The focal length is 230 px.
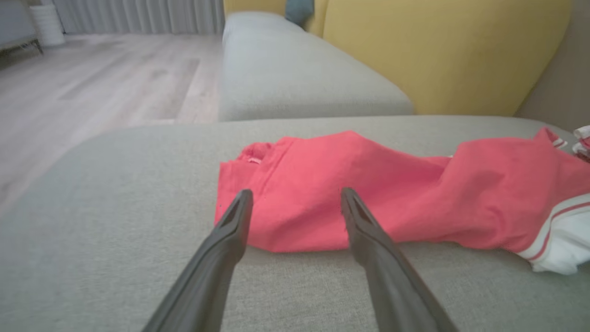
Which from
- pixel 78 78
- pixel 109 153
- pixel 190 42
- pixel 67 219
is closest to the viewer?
pixel 67 219

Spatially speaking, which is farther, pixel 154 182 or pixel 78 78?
pixel 78 78

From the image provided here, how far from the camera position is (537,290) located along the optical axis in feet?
0.614

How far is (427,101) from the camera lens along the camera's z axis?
663 mm

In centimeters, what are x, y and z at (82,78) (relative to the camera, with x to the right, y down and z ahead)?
(-148.9, -68.9, 150.5)

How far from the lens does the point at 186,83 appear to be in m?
1.533

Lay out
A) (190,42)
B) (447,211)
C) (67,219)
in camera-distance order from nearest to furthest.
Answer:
1. (447,211)
2. (67,219)
3. (190,42)

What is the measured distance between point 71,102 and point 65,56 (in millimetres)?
1255

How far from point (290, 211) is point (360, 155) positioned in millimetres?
84

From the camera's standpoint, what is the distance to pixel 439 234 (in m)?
0.190

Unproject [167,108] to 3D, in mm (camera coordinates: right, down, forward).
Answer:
(-704, -372, 1225)

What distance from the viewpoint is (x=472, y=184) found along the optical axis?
20.9cm

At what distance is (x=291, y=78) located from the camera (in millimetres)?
628

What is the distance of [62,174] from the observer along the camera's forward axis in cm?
27.1

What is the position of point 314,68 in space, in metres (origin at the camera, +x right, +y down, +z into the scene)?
(0.060, -0.338, 0.702)

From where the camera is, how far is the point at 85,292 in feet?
0.542

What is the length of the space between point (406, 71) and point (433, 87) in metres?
0.133

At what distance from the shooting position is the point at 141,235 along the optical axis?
0.669ft

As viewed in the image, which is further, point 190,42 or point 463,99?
point 190,42

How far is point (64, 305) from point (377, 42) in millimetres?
1067

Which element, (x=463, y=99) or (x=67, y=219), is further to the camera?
(x=463, y=99)

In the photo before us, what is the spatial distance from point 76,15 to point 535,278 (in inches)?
169.84

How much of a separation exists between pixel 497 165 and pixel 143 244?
35.9cm
